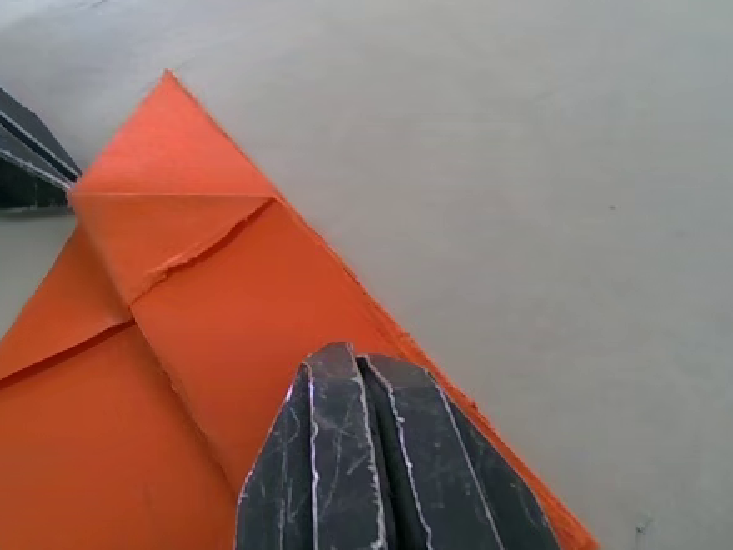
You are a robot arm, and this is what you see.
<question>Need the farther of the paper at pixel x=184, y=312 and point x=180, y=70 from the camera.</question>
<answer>point x=180, y=70</answer>
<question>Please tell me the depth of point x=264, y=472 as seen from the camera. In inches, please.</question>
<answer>about 2.7 inches</answer>
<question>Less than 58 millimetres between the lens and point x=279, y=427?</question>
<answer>no</answer>
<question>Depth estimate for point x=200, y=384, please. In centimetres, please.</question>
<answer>about 11.0 centimetres</answer>
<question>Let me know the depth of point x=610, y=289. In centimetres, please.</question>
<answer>about 12.0 centimetres</answer>
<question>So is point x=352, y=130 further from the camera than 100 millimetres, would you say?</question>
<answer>yes</answer>
